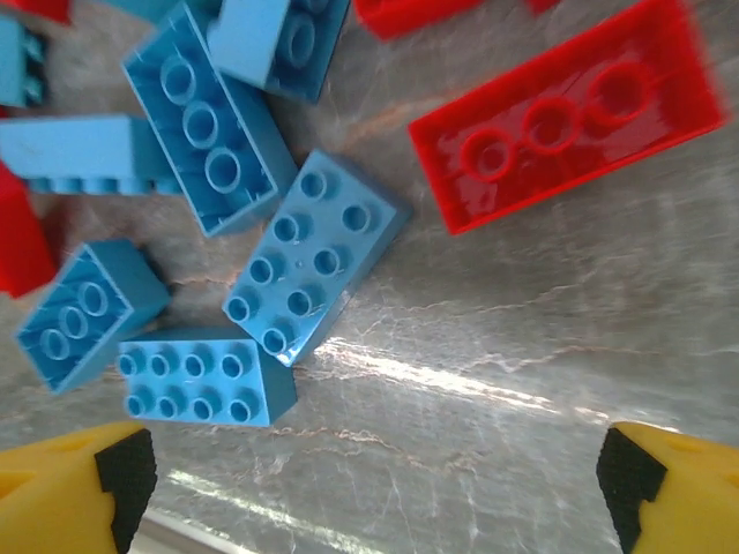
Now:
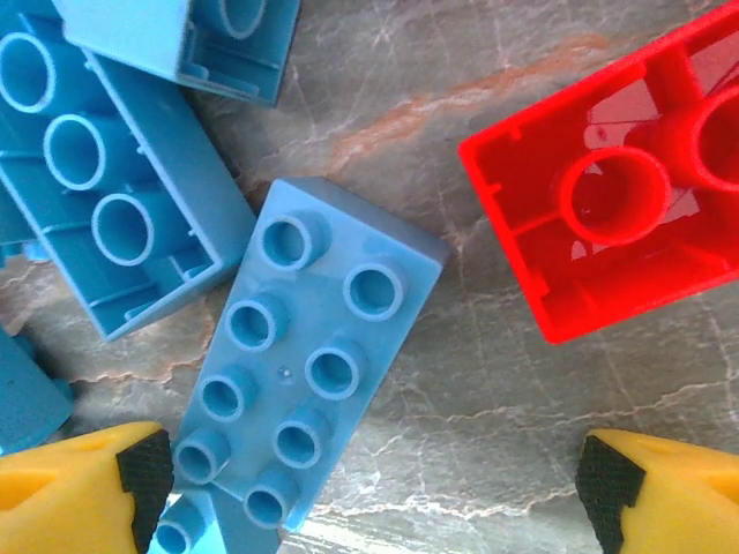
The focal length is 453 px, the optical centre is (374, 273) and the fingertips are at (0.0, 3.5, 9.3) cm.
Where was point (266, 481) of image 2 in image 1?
[277, 325]
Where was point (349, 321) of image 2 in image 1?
[340, 234]
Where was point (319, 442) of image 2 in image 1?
[311, 303]
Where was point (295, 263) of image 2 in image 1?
[316, 197]
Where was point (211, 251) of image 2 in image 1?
[272, 181]
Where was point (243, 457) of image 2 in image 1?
[266, 309]
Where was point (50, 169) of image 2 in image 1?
[185, 135]
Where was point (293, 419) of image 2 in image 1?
[299, 288]
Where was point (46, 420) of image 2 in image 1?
[155, 301]
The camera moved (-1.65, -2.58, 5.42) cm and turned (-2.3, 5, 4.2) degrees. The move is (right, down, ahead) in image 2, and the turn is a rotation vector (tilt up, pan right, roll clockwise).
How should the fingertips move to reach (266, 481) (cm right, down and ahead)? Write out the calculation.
In image 1: (277, 325)
Lens distortion: small
Without the rotation = (277, 325) rotated by (2.3, -5, -4.2) degrees = (239, 316)
Disparity in y = 316 - 481 = -165 px
Pixels from centre = 316 - 273 = 43 px
Depth = (focal length * move down - pixels from centre * move ahead) / disparity = (453 * (-2.58) - 43 * 5.42) / (-165) = (-1168.74 - 233.06) / (-165) = -1401.8 / (-165) = 8.5 cm
Right of the camera = (x - centre x) * depth / focal length = (266 - 374) * 8.5 / 453 = -2.0 cm
Down from the camera = (y - centre y) * depth / focal length = (481 - 273) * 8.5 / 453 = 3.9 cm
From the fingertips = (right, down, depth) - fingertips = (-2.0, 3.9, 8.5) - (0.0, 3.5, 9.3) = (-2.0, 0.4, -0.8) cm
Would the fingertips close on that exact spot? maybe
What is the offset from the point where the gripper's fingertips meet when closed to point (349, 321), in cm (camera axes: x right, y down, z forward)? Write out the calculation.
In image 1: (340, 234)
Lens distortion: small
Without the rotation = (340, 234) rotated by (2.3, -5, -4.2) degrees = (296, 219)
Disparity in y = 219 - 321 = -102 px
Pixels from centre = 219 - 273 = -54 px
Depth = (focal length * move down - pixels from centre * move ahead) / disparity = (453 * (-2.58) - (-54) * 5.42) / (-102) = (-1168.74 - (-292.68)) / (-102) = -876.06 / (-102) = 8.6 cm
Right of the camera = (x - centre x) * depth / focal length = (349 - 374) * 8.6 / 453 = -0.5 cm
Down from the camera = (y - centre y) * depth / focal length = (321 - 273) * 8.6 / 453 = 0.9 cm
From the fingertips = (right, down, depth) - fingertips = (-0.5, 0.9, 8.6) - (0.0, 3.5, 9.3) = (-0.5, -2.6, -0.7) cm
Would the fingertips close on that exact spot? no
